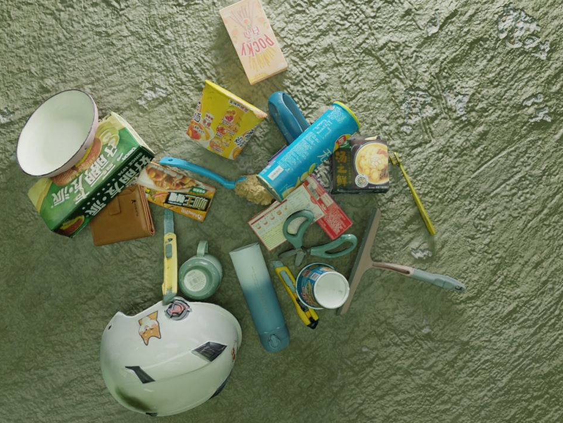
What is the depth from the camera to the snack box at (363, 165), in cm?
108.6
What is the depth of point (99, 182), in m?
1.028
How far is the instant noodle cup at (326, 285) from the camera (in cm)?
107.6
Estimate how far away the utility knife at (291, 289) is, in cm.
113.0
